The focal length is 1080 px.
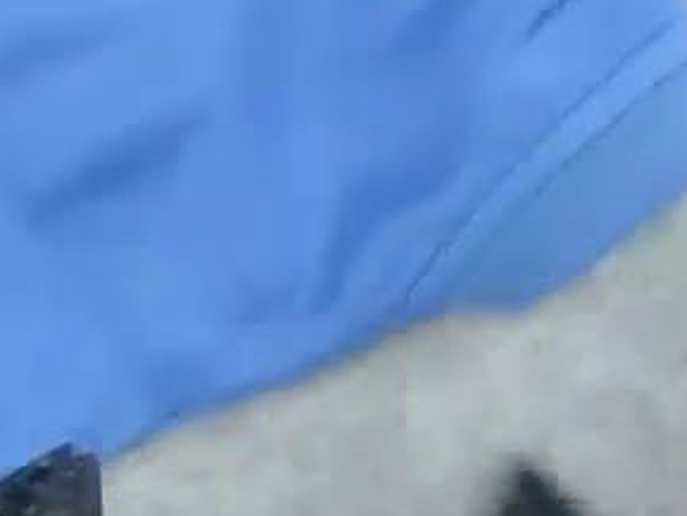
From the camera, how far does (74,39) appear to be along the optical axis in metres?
0.203

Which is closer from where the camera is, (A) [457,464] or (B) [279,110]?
(B) [279,110]

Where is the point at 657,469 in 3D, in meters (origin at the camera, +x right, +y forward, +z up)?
(0.071, 0.261, -0.049)

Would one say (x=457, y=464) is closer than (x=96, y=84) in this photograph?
No

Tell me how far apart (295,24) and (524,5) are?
4.6 cm

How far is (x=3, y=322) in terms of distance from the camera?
210mm

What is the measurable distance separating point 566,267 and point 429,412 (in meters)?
0.042

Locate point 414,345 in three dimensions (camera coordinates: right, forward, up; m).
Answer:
(0.015, 0.237, -0.019)

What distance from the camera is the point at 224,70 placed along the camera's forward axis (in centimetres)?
21.3

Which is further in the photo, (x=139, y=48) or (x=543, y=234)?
(x=543, y=234)

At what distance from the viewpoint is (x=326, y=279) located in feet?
0.747

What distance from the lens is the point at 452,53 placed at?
0.226 m

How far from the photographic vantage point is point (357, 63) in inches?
8.68

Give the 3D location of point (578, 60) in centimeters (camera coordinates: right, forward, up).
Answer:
(4.7, 23.4, 3.9)

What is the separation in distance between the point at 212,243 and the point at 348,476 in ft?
0.202

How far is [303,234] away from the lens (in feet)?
0.736

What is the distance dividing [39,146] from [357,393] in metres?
0.086

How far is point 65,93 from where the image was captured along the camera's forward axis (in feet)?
0.671

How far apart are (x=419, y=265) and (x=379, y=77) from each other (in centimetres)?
4.0

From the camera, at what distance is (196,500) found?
230mm

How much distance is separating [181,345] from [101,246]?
2.7 centimetres
